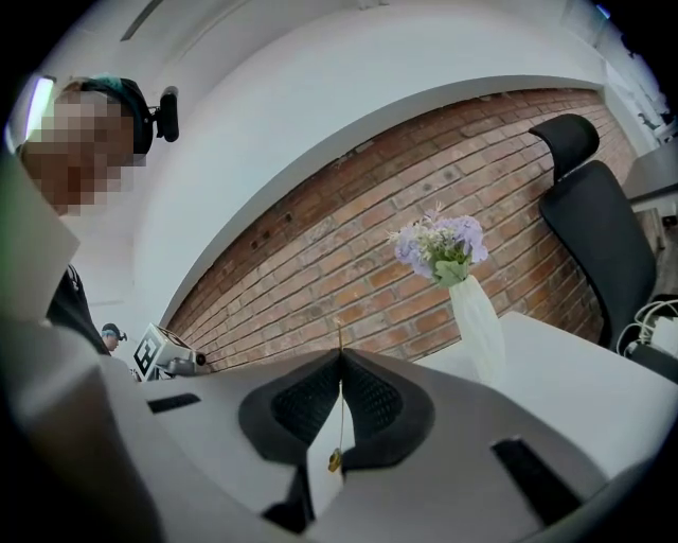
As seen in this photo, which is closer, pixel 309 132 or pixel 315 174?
pixel 309 132

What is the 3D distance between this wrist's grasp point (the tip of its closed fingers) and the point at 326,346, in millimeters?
474

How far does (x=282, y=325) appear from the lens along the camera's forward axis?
1.927ft

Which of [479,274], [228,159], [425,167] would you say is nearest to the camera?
[479,274]

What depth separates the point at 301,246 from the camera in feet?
1.831

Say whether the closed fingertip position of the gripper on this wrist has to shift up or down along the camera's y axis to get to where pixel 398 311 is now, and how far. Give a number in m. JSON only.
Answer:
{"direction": "down", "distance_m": 0.068}

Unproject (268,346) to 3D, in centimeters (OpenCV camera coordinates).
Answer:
(-30.9, 32.2, 61.4)

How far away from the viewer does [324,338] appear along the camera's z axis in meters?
0.531

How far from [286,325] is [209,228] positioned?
0.495 meters

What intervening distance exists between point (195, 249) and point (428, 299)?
0.921m

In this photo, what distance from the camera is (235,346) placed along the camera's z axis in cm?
68.7

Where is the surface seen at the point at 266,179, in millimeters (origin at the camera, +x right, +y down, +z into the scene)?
(-230, -282, 430)

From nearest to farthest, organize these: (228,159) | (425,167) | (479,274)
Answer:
(479,274) → (425,167) → (228,159)

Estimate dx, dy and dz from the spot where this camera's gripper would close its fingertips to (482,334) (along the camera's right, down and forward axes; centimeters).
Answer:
(25.3, 5.8, 10.7)

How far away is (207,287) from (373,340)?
0.921 metres

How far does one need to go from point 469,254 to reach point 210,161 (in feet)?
3.272

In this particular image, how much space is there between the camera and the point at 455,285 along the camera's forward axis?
0.237 metres

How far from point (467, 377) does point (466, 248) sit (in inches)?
11.38

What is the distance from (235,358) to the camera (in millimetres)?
692

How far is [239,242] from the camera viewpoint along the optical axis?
0.660 meters

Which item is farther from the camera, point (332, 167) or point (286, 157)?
point (332, 167)

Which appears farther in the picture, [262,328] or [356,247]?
[262,328]

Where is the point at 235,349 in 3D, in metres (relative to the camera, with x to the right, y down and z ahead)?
(-0.540, 0.403, 0.688)

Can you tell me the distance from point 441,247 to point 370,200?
33.8 centimetres

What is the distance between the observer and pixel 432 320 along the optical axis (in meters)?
0.425

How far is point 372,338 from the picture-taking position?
0.480 m

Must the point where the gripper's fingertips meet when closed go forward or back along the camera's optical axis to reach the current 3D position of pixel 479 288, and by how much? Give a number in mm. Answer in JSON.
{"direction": "forward", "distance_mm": 108}
